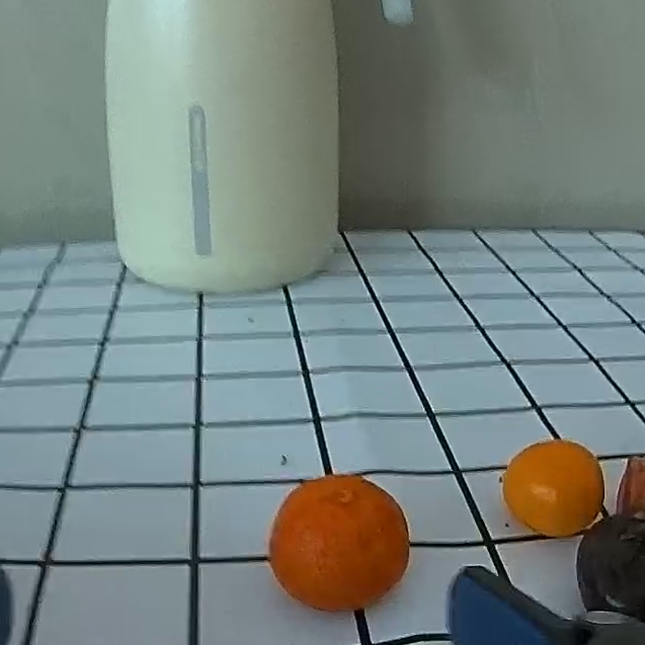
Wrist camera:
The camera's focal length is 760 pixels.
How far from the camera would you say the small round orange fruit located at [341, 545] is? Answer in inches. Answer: It's about 7.6 inches away.
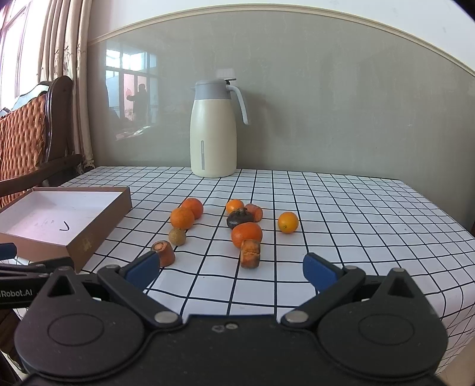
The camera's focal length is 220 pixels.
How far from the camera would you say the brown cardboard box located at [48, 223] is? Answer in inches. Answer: It's about 13.5 inches away.
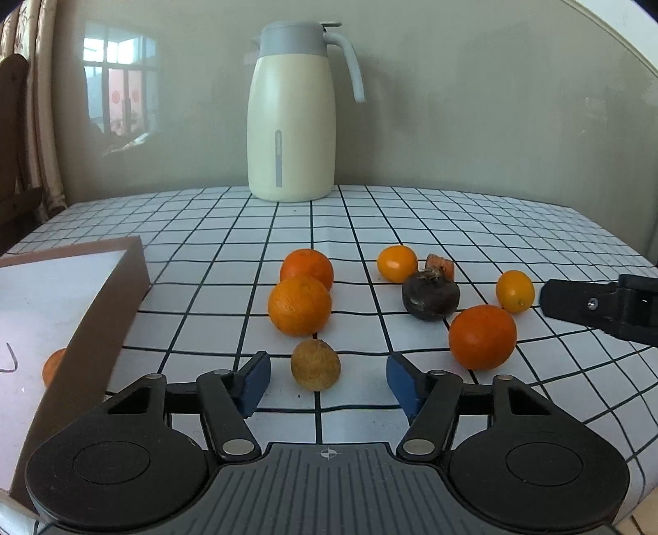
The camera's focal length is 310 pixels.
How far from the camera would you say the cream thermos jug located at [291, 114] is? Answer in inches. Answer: It's about 14.0 inches away.
